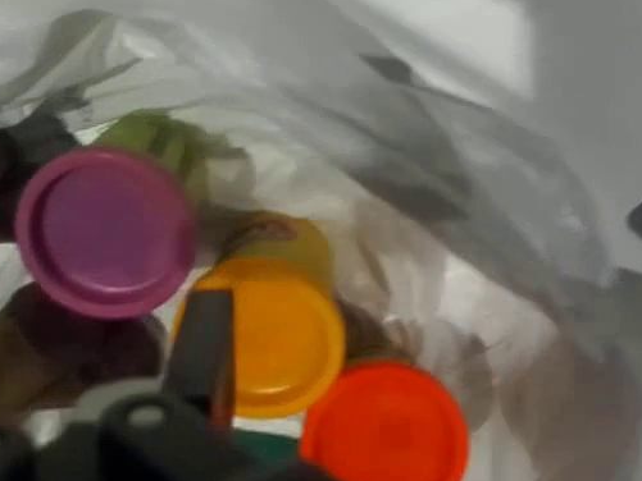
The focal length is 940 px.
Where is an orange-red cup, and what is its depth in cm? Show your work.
Location: (388, 441)
Edge pixels: (328, 391), (461, 479)
Apparent span = sqrt((461 - 328)^2 + (479 - 391)^2) = 159 px
True span ≈ 4.8 cm
Distance from the camera = focal length * true span / apparent span = 940 * 4.8 / 159 = 28.4 cm
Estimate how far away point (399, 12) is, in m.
0.286
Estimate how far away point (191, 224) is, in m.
0.261
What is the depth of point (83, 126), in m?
0.301
